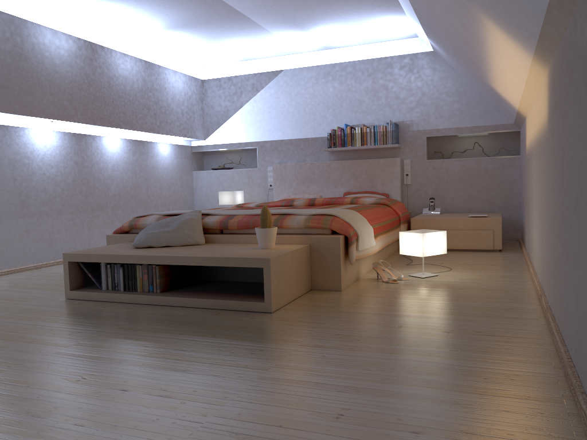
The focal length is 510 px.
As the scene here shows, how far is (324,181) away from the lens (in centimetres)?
637

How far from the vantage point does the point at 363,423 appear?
1.47 m

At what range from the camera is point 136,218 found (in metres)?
4.06

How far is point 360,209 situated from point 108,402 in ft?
9.37

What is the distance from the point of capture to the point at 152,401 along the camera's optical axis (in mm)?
1674

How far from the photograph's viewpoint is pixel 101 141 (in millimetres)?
5529

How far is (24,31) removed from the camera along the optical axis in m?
4.38

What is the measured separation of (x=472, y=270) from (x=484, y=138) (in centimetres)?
262

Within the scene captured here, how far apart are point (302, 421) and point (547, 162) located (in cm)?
192

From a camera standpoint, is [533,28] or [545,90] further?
[545,90]

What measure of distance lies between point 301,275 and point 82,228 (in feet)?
10.0

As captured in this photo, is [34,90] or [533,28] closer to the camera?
[533,28]

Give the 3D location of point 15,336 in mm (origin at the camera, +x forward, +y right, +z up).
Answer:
(2501, -1369, -574)

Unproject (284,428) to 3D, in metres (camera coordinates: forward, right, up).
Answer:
(1.46, -0.03, -0.60)

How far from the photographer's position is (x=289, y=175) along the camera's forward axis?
6.54 meters

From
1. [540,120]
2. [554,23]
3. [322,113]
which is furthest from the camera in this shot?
[322,113]

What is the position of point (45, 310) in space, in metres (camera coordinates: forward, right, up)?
(3.03, -1.48, -0.54)

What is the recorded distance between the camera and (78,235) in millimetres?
5217

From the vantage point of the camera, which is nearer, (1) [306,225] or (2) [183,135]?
(1) [306,225]

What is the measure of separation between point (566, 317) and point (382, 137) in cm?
426

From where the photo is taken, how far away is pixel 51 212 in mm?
4905

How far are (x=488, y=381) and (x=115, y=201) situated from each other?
4.86 metres

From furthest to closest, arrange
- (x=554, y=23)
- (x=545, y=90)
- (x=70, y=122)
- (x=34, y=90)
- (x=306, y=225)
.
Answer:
(x=70, y=122), (x=34, y=90), (x=306, y=225), (x=545, y=90), (x=554, y=23)
